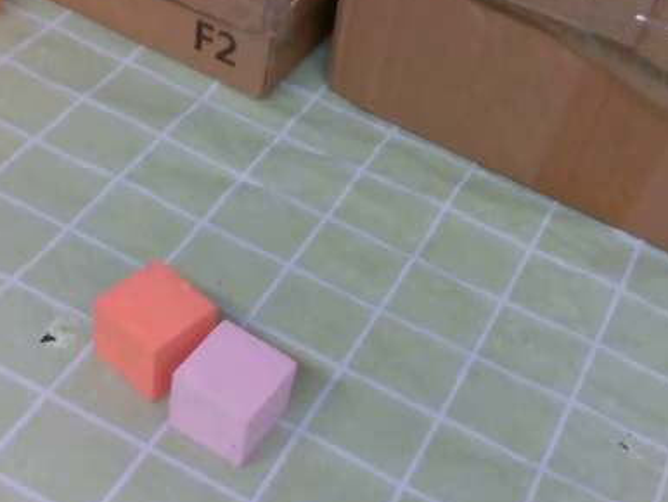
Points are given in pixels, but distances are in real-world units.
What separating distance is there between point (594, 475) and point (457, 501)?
0.063 meters

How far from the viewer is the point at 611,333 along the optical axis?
1.608 feet

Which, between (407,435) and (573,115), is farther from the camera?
(573,115)

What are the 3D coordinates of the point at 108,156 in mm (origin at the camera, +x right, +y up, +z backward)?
(-110, 46, -516)

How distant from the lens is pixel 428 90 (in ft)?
1.774

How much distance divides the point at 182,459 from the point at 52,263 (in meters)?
0.114

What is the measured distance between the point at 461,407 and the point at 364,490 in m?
0.062

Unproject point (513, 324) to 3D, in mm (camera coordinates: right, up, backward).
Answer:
(83, -34, -484)

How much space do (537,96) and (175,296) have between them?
0.684 feet

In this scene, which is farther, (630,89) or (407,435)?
(630,89)

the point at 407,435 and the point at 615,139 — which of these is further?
the point at 615,139

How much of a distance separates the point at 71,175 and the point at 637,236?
0.282 m

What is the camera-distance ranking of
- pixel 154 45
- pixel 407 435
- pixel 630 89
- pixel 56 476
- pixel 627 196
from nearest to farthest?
pixel 56 476 < pixel 407 435 < pixel 630 89 < pixel 627 196 < pixel 154 45

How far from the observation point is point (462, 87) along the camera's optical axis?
0.528 m

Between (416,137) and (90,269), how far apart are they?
7.60 inches

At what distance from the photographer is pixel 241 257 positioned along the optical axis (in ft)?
1.593

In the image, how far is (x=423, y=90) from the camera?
0.542m

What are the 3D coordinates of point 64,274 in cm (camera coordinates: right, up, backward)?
(-11.8, -1.0, -46.1)

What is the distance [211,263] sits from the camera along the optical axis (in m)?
0.479

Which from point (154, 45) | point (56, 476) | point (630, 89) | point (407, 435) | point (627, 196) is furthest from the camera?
point (154, 45)

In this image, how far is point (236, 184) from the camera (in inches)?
20.37

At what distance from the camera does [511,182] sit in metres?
0.552

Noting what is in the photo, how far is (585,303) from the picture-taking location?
1.642 ft
